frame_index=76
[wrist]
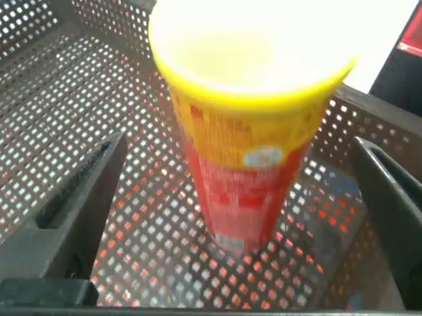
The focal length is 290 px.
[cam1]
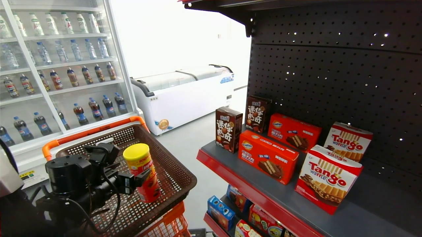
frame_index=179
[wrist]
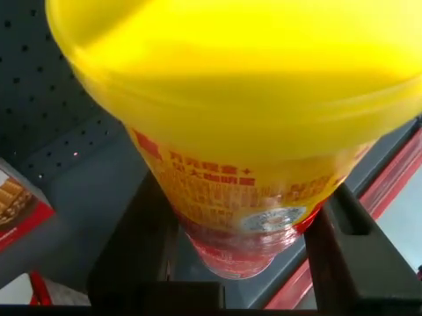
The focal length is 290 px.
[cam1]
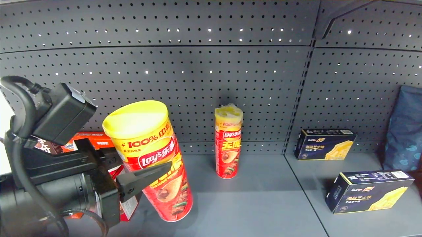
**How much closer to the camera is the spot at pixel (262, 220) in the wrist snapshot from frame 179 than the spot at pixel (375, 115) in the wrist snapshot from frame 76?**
20.9 cm.

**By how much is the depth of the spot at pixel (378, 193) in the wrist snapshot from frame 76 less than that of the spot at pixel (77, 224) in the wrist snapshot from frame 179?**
24.8 cm.

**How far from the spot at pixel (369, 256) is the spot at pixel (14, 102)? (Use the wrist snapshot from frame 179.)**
34.7 cm.

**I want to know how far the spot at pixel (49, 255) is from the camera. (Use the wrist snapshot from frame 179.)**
33.2 cm.

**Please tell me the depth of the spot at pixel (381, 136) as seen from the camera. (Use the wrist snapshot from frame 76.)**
27.6 cm.

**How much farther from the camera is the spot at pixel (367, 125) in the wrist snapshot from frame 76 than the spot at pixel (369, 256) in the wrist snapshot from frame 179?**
21.3 cm.

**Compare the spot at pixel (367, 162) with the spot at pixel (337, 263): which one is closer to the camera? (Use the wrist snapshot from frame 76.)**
The spot at pixel (367, 162).

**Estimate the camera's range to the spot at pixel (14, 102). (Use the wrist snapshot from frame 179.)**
30.6 cm.

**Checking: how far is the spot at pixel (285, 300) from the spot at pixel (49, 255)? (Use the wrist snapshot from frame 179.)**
26.0 cm.

